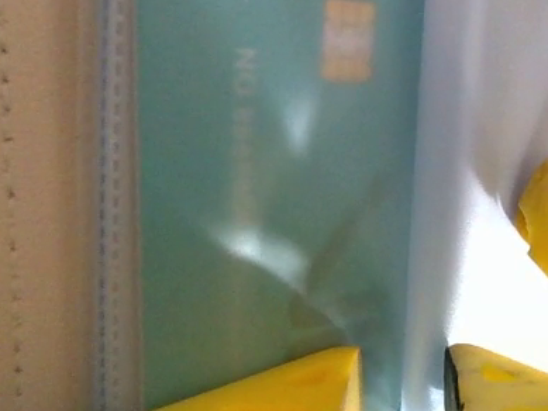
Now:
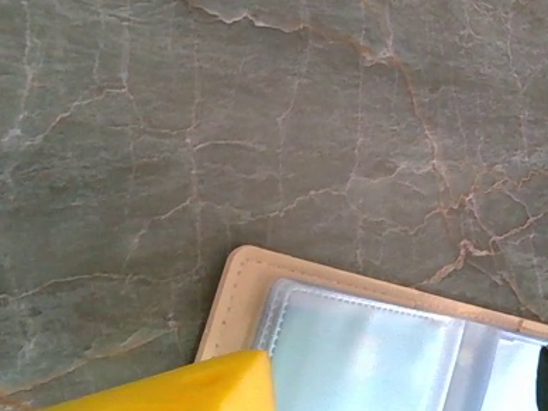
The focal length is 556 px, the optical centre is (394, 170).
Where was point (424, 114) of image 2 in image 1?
out of view
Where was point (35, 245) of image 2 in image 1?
out of view
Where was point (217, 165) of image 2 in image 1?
out of view
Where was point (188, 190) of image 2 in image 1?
out of view
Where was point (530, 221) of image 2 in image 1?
out of view
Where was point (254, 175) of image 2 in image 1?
out of view
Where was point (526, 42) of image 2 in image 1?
out of view
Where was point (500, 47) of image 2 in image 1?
out of view
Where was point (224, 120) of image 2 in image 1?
out of view
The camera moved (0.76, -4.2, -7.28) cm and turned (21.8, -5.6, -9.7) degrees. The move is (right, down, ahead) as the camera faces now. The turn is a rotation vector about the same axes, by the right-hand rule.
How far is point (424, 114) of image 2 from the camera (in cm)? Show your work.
Match in image 1: out of view, so can't triangulate
Depth: about 17.0 cm
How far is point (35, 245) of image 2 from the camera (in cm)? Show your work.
Match in image 1: out of view, so can't triangulate
Depth: about 11.9 cm
